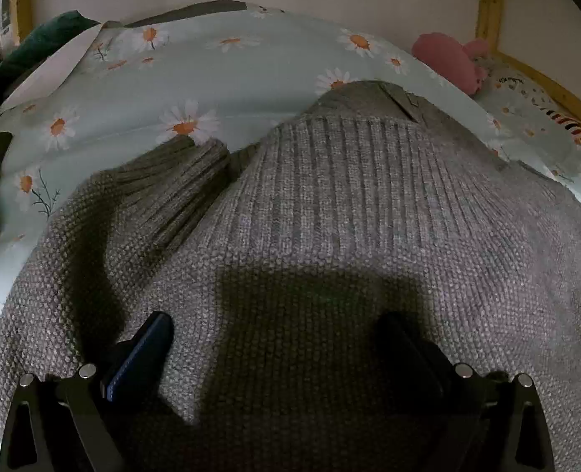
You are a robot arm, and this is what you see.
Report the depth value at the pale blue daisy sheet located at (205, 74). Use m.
0.262
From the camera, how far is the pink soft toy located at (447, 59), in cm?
53.2
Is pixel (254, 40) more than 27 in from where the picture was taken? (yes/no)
No
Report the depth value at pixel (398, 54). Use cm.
31.8
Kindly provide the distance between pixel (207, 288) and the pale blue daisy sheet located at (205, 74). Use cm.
27.9
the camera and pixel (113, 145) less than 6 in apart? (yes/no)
No
